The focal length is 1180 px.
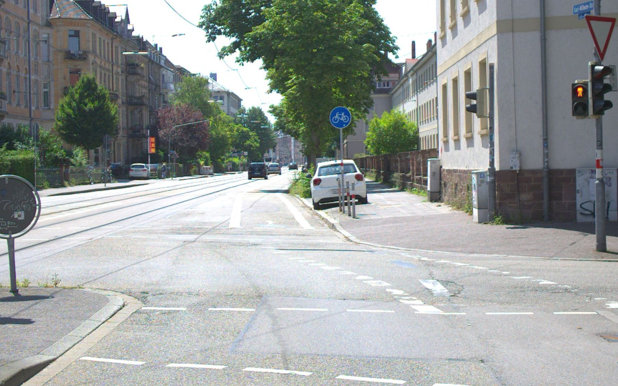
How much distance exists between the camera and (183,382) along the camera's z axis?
8.31 meters

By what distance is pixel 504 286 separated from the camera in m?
14.3

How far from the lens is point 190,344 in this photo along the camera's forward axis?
9829 mm

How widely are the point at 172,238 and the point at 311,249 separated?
10.9 ft

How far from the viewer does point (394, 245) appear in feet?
72.5

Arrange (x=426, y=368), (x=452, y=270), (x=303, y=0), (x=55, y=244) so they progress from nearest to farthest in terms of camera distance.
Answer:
(x=426, y=368) → (x=452, y=270) → (x=55, y=244) → (x=303, y=0)

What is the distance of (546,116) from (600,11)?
15.9ft

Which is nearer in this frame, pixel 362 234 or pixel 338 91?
pixel 362 234

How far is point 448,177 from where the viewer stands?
3541 centimetres

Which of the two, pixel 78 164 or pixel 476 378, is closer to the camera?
pixel 476 378

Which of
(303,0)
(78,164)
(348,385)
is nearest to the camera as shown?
(348,385)

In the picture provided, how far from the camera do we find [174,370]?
873cm

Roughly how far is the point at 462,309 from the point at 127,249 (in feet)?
28.2

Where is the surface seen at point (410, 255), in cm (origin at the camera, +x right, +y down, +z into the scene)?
(167, 102, 1942)

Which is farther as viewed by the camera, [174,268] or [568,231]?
[568,231]

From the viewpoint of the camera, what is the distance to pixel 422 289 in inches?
559

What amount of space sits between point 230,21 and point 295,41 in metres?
10.6

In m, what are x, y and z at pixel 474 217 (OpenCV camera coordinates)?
(3.84, 0.56, 27.28)

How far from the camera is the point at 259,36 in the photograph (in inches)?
2327

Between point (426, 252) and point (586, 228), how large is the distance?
3.67 metres

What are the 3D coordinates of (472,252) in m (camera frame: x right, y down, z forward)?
(2.82, 1.02, 20.24)

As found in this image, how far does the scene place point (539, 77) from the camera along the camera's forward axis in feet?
78.0

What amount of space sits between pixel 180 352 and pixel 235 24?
171 feet
